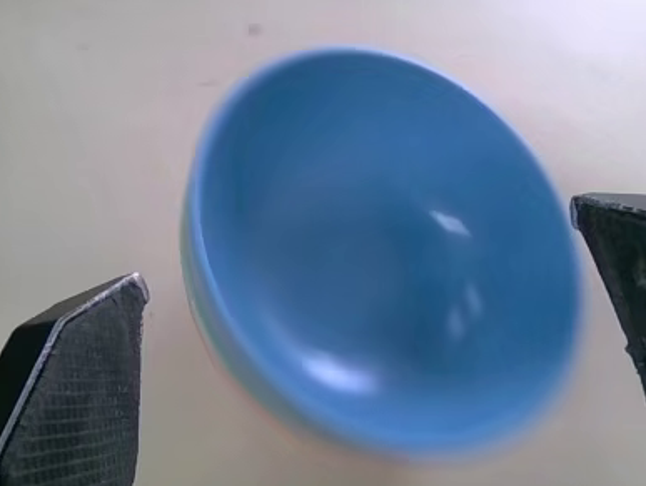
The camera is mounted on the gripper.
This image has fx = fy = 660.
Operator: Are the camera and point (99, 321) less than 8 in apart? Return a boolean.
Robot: True
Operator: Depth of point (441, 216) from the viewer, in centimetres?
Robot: I'd estimate 23.9 cm.
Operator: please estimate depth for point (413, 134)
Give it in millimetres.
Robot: The camera is 234 mm from point (413, 134).
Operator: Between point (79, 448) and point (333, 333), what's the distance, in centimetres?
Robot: Straight line: 15.4 cm.
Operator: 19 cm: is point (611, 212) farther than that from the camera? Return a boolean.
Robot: False
